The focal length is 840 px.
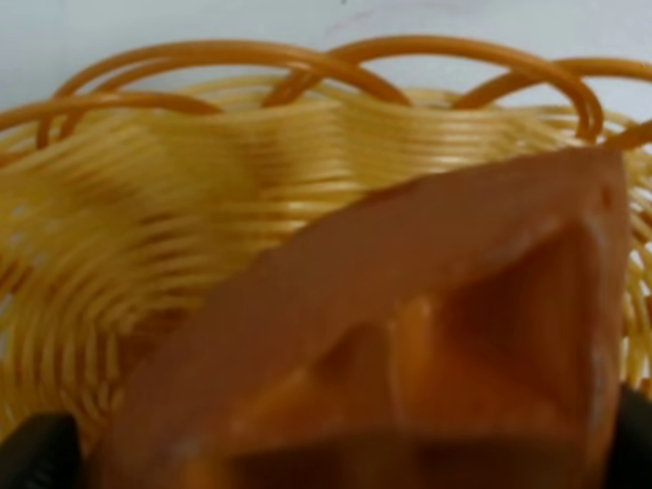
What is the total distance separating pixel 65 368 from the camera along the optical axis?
152 millimetres

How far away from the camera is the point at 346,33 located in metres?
0.16

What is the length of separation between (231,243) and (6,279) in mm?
41

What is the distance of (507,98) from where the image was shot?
0.563 feet

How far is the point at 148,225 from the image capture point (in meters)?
0.15

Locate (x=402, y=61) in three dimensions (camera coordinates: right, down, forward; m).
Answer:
(0.015, -0.036, 0.165)

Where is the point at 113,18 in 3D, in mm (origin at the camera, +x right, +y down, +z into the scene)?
(-39, -42, 153)

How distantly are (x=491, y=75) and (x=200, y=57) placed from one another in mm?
58

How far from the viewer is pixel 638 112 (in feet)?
0.58

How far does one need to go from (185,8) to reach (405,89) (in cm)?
4.5

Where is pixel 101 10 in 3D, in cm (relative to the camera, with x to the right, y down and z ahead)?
(-4.1, -4.3, 15.2)

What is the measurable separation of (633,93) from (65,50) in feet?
0.37

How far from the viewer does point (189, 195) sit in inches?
5.87

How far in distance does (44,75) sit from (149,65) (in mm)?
19

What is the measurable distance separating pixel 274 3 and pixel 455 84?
0.04 metres

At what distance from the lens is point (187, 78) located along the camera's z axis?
0.16 meters

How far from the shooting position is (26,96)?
0.498 ft

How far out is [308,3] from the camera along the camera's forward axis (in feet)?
0.53
